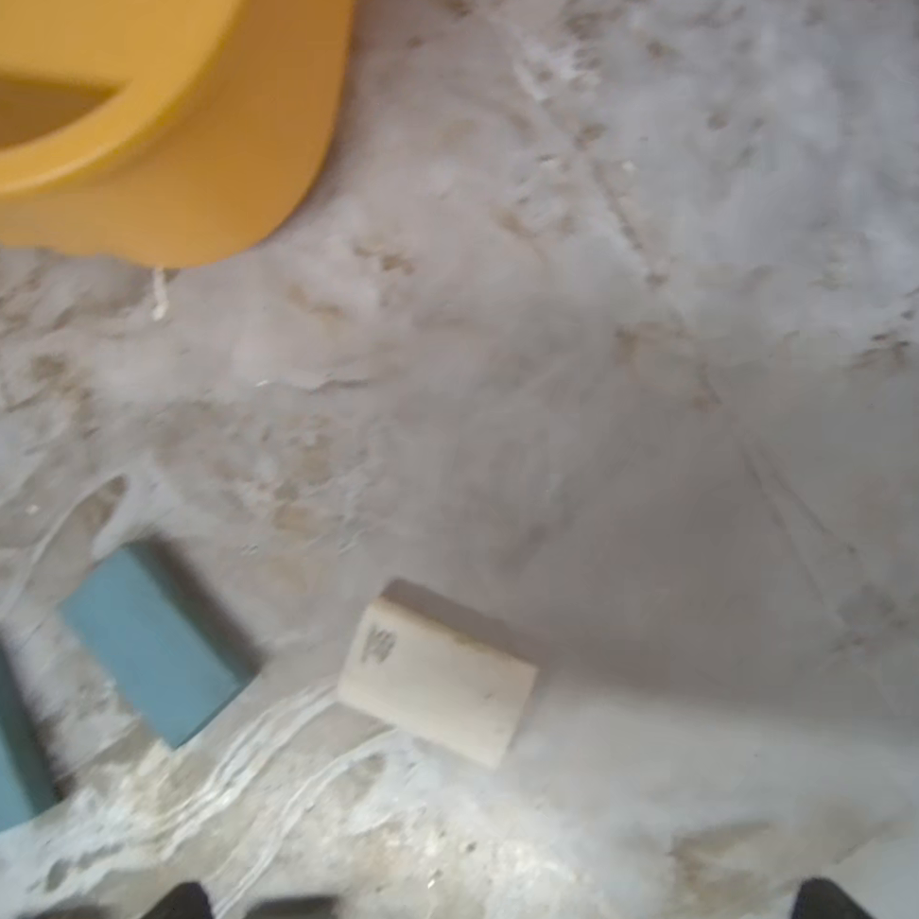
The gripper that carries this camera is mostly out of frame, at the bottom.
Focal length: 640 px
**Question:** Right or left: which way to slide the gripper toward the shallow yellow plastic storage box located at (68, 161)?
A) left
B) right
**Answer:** A

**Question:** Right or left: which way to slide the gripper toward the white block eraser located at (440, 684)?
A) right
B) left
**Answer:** B

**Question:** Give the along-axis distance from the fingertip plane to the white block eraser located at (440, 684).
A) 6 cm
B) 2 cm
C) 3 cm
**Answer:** A

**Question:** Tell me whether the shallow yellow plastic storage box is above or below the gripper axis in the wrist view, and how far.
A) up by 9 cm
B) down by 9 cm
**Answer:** A

